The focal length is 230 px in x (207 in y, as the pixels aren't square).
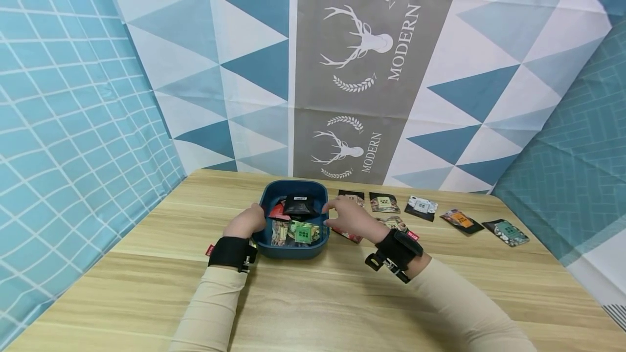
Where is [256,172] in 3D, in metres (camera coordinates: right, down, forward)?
(-0.207, -0.013, 0.757)

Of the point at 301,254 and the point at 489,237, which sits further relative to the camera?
the point at 489,237

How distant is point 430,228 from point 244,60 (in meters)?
0.654

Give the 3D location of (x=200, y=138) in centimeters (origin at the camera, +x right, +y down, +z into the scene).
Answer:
(-41.1, -14.3, 79.5)

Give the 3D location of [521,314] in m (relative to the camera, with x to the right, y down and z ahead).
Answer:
(0.371, 0.282, 0.415)

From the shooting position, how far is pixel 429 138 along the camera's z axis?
62.7 cm

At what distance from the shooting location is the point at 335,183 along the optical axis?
755 millimetres

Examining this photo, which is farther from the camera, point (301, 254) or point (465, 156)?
point (465, 156)

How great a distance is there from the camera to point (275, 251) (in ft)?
1.578

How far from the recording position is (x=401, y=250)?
359 millimetres

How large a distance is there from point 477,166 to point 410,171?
186 mm

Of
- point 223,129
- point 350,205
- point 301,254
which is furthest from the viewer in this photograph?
point 223,129

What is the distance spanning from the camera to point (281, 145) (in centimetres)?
68.1

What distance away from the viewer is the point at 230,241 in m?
0.376

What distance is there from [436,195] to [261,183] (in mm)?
550

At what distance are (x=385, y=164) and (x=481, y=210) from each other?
0.308 m

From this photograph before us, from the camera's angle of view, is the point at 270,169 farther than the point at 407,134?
Yes

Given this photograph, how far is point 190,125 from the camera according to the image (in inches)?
25.47

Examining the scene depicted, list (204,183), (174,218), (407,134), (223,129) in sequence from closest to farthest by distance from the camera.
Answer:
(174,218), (407,134), (204,183), (223,129)

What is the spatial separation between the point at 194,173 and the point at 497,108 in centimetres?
86.4

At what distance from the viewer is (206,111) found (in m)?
0.624

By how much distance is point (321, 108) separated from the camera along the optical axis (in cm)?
59.4

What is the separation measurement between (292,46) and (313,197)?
0.418 m
